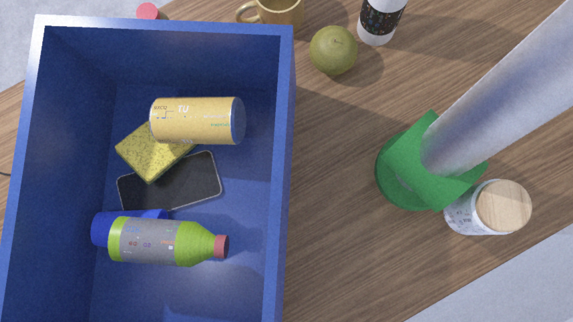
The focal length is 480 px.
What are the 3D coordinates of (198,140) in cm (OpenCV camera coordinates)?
(-12.0, -2.8, 65.4)

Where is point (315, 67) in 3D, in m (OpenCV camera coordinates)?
(0.046, -0.149, 0.761)

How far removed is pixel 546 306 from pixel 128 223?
804mm

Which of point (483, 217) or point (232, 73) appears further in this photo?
point (232, 73)

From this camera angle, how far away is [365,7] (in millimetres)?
674

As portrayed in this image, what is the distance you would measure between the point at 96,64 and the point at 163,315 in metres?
0.38

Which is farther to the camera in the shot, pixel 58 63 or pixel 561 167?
pixel 561 167

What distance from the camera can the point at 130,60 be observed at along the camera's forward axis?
65.2cm

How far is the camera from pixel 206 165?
732 millimetres

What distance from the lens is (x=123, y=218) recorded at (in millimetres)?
624

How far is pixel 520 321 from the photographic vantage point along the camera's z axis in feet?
3.06

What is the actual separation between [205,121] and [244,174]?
5.22 inches

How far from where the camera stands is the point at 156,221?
618 millimetres

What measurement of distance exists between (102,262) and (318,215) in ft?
1.10

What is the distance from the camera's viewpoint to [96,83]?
2.272 ft

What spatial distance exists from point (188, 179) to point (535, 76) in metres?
0.50

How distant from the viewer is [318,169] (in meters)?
0.74

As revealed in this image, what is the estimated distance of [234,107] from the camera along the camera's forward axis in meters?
0.64

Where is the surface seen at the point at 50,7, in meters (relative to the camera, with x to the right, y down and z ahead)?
(-0.879, -0.574, 1.777)

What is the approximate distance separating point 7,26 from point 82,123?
1418 mm
